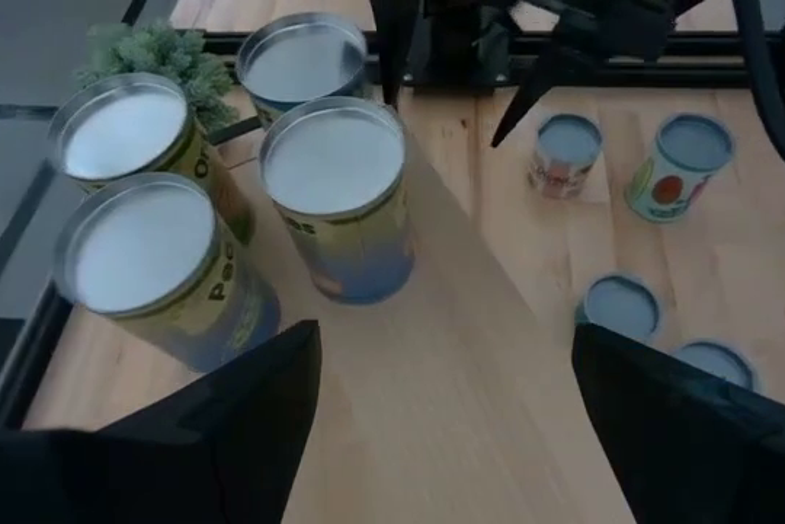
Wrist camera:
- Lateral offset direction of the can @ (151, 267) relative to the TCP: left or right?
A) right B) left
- B
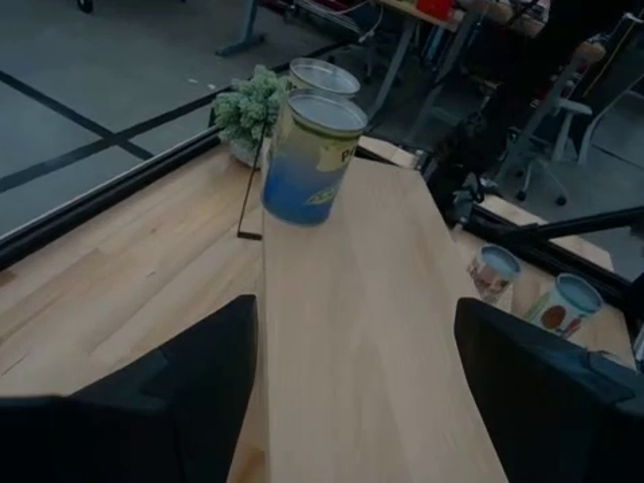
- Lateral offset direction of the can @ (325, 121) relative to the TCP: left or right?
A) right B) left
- B
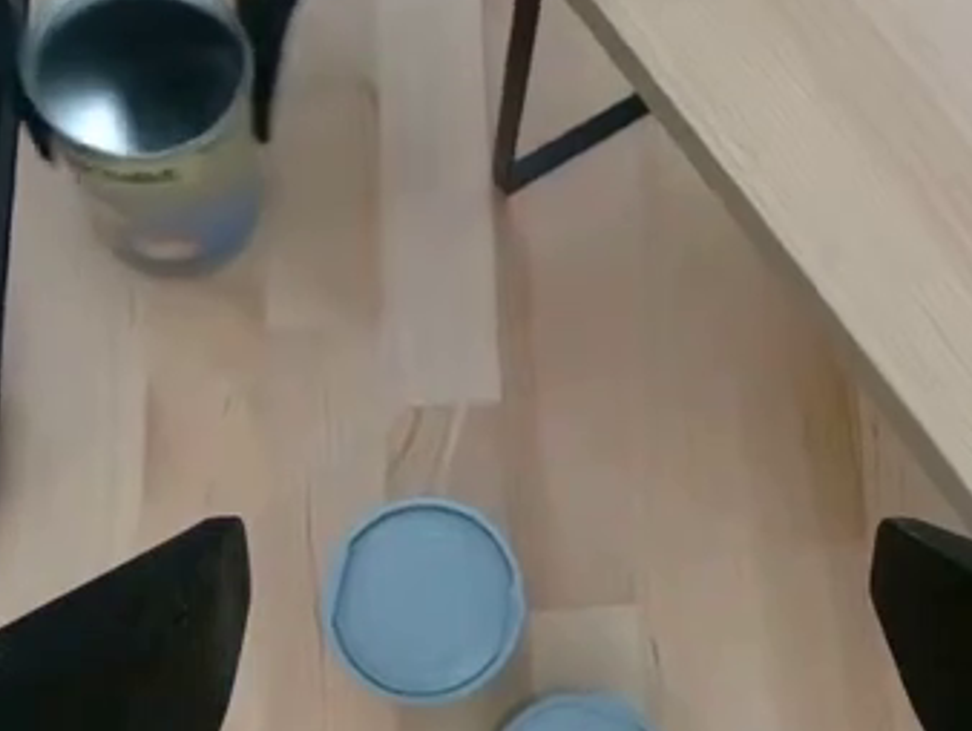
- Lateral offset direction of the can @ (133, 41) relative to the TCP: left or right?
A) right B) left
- B
